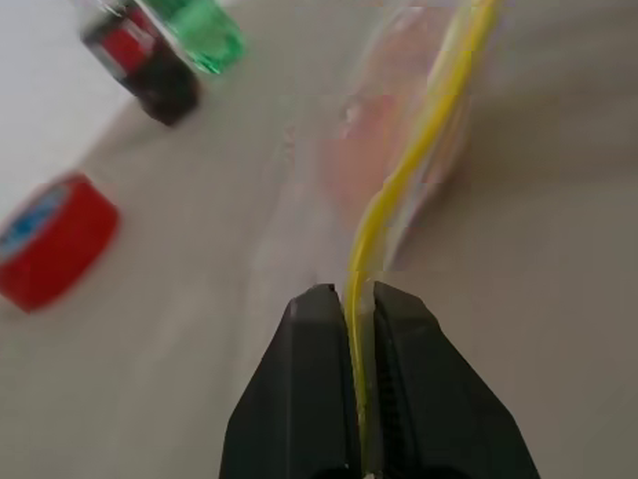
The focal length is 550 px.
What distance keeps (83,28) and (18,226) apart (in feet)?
0.563

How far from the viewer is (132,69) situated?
1.508ft

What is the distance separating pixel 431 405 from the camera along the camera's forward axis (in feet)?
0.218

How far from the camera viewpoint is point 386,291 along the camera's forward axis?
90 millimetres

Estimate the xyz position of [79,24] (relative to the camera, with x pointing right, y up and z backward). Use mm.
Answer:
(-198, 179, -444)

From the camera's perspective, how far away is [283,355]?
7.1 cm

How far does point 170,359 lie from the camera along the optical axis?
0.249 m

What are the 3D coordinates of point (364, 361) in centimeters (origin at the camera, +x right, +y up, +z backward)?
(0.7, -1.8, -8.1)

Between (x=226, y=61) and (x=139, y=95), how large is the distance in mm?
105

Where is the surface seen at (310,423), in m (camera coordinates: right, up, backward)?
(-0.001, -0.021, -0.062)

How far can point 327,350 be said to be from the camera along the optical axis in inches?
2.80

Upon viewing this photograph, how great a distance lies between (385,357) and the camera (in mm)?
76

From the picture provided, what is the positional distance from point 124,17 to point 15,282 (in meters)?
0.231

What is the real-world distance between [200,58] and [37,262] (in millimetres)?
267

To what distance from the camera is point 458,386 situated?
6.9cm

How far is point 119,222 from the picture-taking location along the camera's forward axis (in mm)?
423
